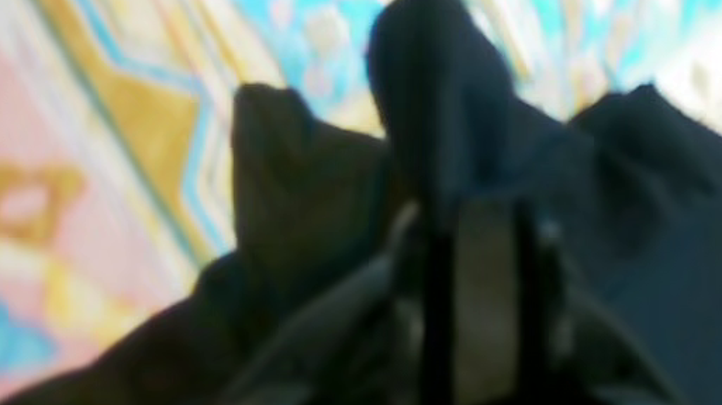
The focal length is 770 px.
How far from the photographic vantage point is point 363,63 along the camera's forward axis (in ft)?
0.469

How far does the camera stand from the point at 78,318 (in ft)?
0.411

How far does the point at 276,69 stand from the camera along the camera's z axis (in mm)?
144

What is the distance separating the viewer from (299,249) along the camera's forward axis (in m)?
0.130

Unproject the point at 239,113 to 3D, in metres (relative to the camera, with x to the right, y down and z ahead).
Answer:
(-0.020, -0.015, 0.140)

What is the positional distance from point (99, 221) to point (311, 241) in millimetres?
33

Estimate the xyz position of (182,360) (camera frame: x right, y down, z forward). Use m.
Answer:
(-0.029, 0.027, 0.131)

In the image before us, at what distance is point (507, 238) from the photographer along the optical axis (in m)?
0.104

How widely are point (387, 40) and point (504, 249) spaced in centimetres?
5.8

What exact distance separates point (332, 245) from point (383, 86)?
3.1cm

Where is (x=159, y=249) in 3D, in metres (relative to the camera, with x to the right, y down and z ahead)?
(-0.032, 0.008, 0.132)

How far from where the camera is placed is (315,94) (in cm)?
14.0

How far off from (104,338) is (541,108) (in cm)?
9.8

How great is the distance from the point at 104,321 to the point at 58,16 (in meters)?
0.048

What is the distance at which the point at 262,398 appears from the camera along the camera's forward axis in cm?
8.6

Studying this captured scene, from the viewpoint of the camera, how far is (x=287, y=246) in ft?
0.427

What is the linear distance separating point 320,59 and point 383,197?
0.092 feet

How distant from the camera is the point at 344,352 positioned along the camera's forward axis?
93mm
